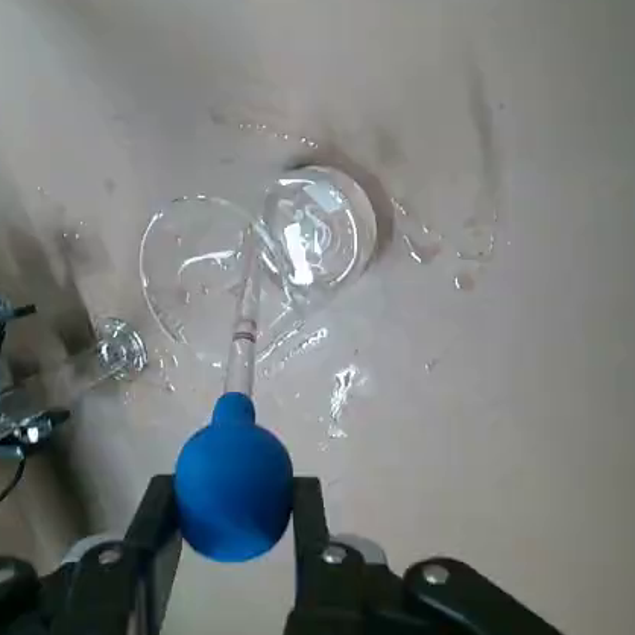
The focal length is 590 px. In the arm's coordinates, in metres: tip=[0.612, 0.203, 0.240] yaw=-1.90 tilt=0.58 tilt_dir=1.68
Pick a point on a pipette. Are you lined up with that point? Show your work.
Pipette: at (231, 477)
Going straight down, the gripper lands at: (238, 503)
Gap right in the picture ≈ 0.007 m
Gap up in the picture ≈ 0.019 m
Picture right, in the arm's axes = (cos(yaw), sin(yaw)) = (cos(-1.90), sin(-1.90)) = (-0.323, -0.946)
Picture up, in the arm's axes = (-sin(yaw), cos(yaw)) = (0.946, -0.323)
Move = gap right × picture right + gap up × picture up = 0.007 × (-0.323, -0.946) + 0.019 × (0.946, -0.323) = (0.016, -0.013) m
New position = tip + move = (0.612, 0.203) + (0.016, -0.013) = (0.628, 0.190) m
Distance to move = √(0.016² + (-0.013)²) = 0.021 m
Lined up (within 0.02 m)? 0.021 ≥ 0.02, so no
